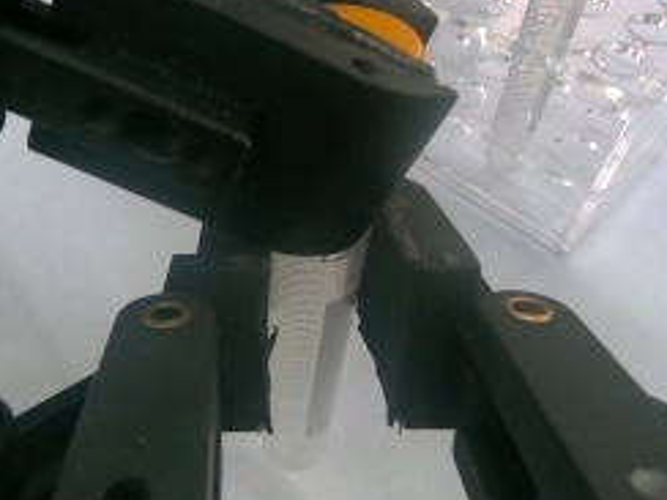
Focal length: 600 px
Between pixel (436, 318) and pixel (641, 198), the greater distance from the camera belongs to pixel (641, 198).
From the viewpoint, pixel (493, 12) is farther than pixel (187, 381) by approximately 14.2 centimeters.
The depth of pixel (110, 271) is 21.4 centimeters.
